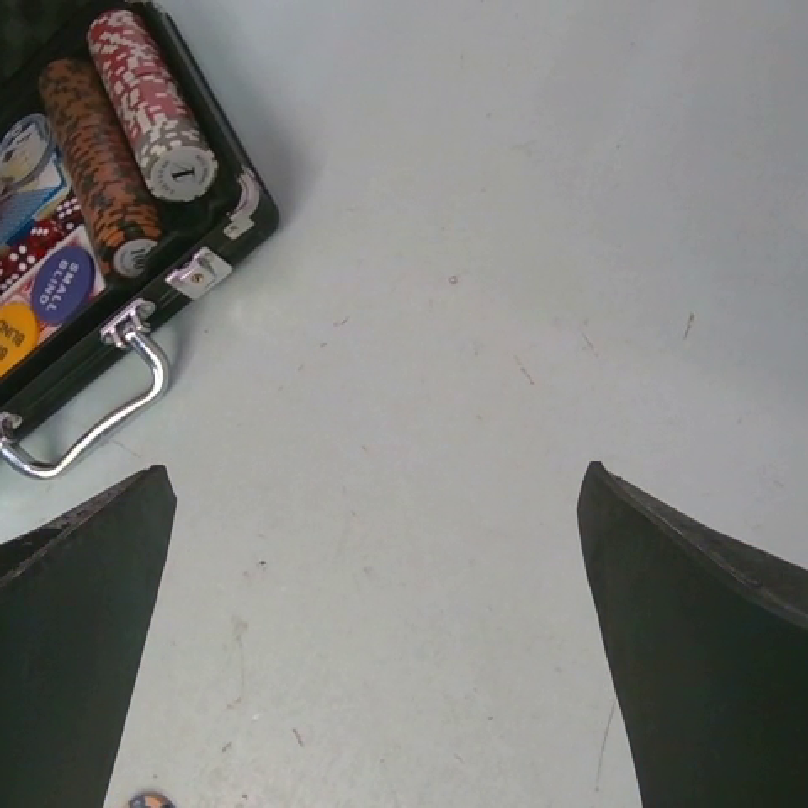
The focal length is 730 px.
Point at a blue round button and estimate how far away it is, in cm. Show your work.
Location: (63, 281)
Edges: (43, 322), (80, 250)
Apparent size = √((80 − 43)² + (322 − 250)²) = 81 px
Real size ≈ 4.6 cm
Distance = focal length × real size / apparent size = 730 × 4.6 / 81 = 41.5 cm
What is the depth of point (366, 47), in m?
0.400
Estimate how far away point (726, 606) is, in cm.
8.8
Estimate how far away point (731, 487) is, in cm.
26.2
